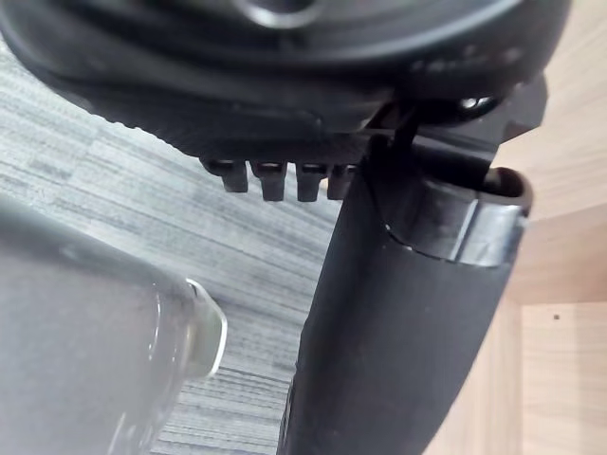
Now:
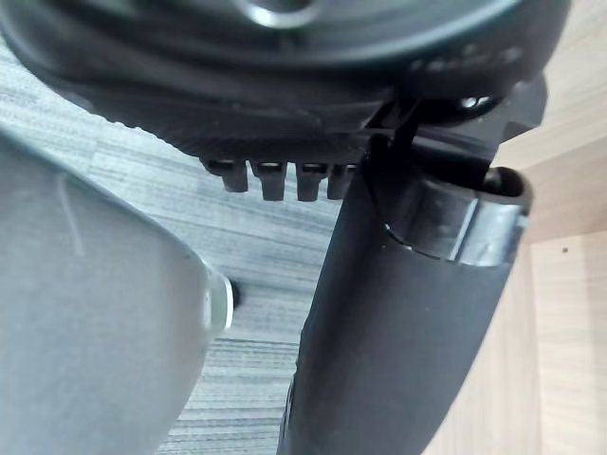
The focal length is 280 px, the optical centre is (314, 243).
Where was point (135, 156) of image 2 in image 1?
[136, 152]
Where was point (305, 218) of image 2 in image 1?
[300, 243]
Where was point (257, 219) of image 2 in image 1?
[249, 235]
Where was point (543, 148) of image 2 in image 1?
[548, 206]
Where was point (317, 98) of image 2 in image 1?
on the gripper
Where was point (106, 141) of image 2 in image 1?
[110, 132]
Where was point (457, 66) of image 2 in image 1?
on the gripper
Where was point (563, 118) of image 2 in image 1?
[571, 178]
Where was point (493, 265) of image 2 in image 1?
on the gripper
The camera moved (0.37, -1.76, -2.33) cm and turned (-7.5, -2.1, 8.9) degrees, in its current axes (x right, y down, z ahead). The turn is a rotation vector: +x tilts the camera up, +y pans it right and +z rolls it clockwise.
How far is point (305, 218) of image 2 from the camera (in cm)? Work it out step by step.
In image 1: (300, 243)
Lens distortion: small
With the camera's turn undone = (300, 243) rotated by (7.5, 2.1, -8.9) degrees = (307, 208)
Parallax in y = 208 - 218 = -10 px
Pixels from centre = 208 - 243 = -35 px
Depth = (focal length * move down - pixels from centre * move ahead) / parallax = (280 * (-1.76) - (-35) * (-2.33)) / (-10) = (-492.8 - 81.55) / (-10) = -574.35 / (-10) = 57.4 cm
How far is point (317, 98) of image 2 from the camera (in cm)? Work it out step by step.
In image 1: it moves with the camera, so can't triangulate
Depth by eye: about 4.5 cm
